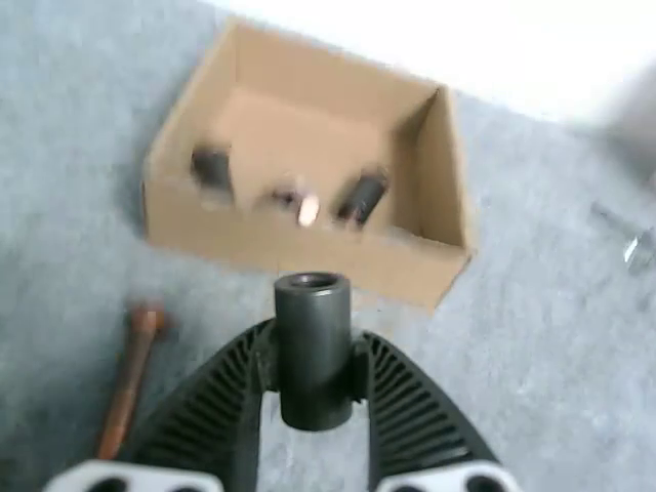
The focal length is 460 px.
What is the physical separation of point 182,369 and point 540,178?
327mm

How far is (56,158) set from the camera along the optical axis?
249 mm

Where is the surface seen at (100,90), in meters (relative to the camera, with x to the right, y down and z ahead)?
(-0.153, -0.099, 0.295)

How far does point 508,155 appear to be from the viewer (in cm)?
40.6

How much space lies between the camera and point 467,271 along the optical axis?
28.9 centimetres

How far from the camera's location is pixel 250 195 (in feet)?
0.901

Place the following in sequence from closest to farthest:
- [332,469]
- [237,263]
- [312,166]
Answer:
[332,469] < [237,263] < [312,166]

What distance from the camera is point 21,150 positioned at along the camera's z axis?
24.5cm

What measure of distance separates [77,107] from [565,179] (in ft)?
1.239

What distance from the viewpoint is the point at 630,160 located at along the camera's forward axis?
47.2 cm

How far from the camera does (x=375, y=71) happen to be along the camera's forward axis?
325 mm

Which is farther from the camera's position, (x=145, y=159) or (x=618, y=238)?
(x=618, y=238)

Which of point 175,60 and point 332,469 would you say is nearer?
point 332,469

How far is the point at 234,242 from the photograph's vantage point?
0.754 feet

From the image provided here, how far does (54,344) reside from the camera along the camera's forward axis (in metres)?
0.188

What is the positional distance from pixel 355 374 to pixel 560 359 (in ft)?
0.623

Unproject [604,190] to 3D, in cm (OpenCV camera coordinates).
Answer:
(23.5, -5.0, 41.6)

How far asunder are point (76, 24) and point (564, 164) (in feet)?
1.359

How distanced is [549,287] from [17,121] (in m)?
0.335

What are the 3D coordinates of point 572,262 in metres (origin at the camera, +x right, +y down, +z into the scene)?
(0.164, 0.012, 0.331)

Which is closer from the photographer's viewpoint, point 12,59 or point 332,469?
point 332,469

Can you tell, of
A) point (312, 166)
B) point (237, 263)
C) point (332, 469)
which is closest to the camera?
point (332, 469)

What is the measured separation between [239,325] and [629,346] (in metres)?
0.243
